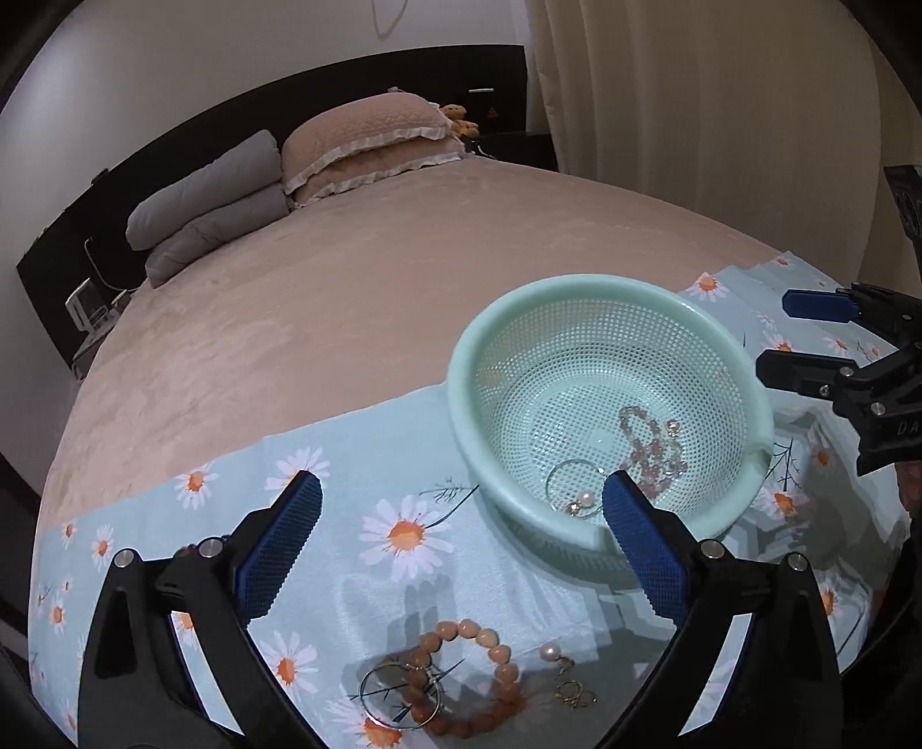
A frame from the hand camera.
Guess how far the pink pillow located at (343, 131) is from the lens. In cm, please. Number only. 101.6
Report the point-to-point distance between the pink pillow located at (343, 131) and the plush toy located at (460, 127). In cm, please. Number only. 63.6
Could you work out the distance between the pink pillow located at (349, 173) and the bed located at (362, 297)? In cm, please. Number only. 95.8
